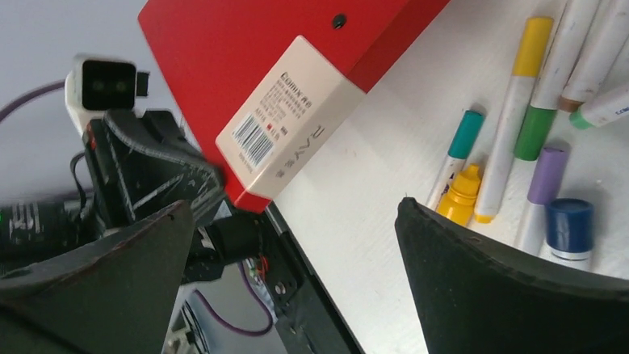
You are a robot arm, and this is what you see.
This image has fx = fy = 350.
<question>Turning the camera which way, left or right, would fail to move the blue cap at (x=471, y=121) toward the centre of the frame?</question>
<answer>left</answer>
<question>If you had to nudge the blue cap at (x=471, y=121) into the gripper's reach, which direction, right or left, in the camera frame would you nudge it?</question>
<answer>left</answer>
